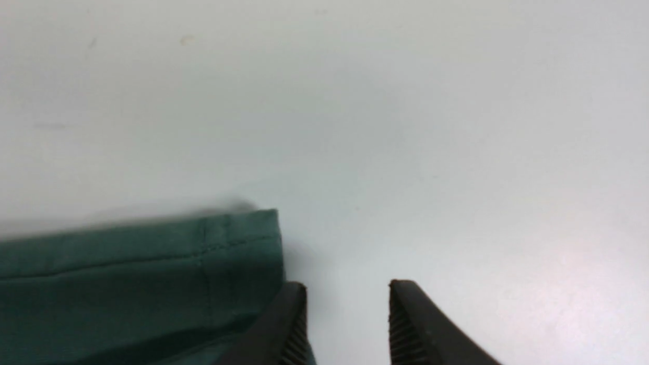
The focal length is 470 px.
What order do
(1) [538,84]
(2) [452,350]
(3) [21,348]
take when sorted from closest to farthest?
1. (2) [452,350]
2. (3) [21,348]
3. (1) [538,84]

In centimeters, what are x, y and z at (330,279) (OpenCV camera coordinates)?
(0.2, 2.9, 13.9)

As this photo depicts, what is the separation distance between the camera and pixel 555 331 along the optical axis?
0.493ft

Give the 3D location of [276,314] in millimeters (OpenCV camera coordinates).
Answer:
(-10, 27, 96)

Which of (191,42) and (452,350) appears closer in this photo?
(452,350)

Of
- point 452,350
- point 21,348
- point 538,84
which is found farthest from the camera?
point 538,84

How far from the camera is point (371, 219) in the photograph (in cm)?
14.2

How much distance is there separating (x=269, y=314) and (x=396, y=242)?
0.058m

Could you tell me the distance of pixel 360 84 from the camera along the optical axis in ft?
0.470

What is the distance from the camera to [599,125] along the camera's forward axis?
15.6cm

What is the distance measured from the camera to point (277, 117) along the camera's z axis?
0.139m

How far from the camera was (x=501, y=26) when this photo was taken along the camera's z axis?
0.152m

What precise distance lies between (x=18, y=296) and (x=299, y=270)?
0.072 m

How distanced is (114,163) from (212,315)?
49 mm

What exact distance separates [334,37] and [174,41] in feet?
0.150

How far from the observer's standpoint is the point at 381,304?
141 mm

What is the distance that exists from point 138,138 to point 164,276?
0.126 feet

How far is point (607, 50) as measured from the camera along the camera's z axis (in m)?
0.158

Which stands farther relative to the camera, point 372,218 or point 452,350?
point 372,218

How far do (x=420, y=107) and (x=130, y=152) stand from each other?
0.085 metres

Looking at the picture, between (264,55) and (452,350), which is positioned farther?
(264,55)

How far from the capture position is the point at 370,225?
0.142m

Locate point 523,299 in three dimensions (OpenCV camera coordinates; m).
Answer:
(0.063, 0.037, 0.149)
